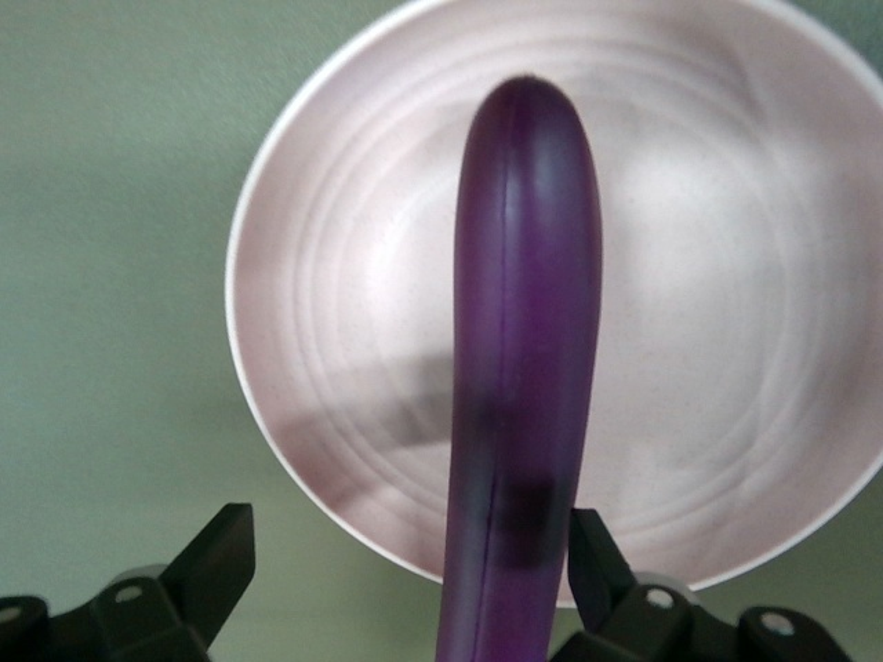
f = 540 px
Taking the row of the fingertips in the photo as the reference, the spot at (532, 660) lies below it.
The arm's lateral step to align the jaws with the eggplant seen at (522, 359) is 0.027 m right.
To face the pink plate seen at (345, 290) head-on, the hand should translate 0.022 m left and 0.076 m up.
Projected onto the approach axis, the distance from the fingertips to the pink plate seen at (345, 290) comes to 0.015 m.
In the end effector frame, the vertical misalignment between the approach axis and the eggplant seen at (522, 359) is 0.061 m up.
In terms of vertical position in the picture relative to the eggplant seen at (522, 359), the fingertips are further down.
